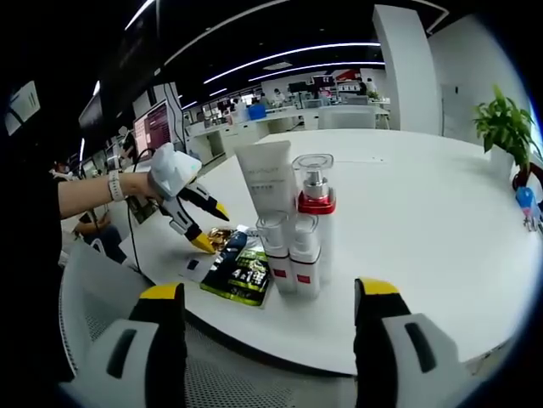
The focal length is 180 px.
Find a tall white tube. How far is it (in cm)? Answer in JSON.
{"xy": [270, 183], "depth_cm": 17.6}
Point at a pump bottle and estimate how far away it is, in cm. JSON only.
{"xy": [315, 212], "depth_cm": 16.2}
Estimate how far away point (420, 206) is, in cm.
28.1
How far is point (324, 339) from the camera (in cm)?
15.3
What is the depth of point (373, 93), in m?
3.333
